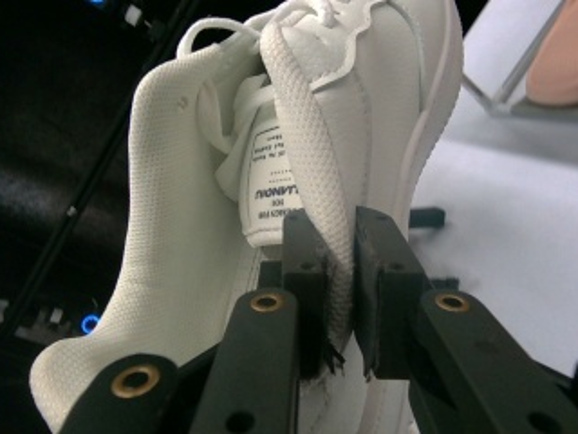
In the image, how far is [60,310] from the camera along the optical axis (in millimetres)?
1308

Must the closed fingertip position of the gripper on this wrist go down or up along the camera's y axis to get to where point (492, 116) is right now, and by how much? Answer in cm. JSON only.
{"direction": "up", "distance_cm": 11.7}

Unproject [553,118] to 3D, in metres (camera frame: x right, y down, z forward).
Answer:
(0.241, -0.090, 0.348)

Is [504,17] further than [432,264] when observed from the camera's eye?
Yes

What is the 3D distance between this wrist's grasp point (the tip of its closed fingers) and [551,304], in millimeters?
250

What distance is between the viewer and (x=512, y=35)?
44.9 cm

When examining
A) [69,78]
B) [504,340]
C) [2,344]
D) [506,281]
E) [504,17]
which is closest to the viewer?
[504,340]

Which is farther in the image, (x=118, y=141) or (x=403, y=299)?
(x=118, y=141)

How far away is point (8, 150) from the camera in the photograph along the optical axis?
1.15 metres

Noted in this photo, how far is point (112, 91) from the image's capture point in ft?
3.77

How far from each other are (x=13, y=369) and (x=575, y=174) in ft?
4.99

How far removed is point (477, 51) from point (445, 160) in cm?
16.4

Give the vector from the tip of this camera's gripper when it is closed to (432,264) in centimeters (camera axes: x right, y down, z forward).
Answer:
(13.4, 4.0, 28.2)

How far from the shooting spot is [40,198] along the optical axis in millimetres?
1201

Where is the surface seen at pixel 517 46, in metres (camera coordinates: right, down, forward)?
(0.258, -0.193, 0.433)

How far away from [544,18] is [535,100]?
0.13 meters

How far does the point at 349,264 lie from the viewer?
0.09 metres

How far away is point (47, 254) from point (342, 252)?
4.508 ft

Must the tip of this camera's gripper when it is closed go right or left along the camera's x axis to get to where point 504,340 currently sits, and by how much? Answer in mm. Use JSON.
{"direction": "right", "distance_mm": 21}

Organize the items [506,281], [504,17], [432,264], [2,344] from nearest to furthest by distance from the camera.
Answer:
1. [506,281]
2. [432,264]
3. [504,17]
4. [2,344]

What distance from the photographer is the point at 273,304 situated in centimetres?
7.3

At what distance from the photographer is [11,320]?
49.13 inches

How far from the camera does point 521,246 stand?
0.32 m

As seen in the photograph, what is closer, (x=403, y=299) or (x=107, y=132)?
(x=403, y=299)

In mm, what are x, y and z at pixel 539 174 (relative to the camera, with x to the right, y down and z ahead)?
(219, -37, 336)

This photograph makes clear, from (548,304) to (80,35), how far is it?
4.103 ft

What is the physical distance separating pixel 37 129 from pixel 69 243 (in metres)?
0.35
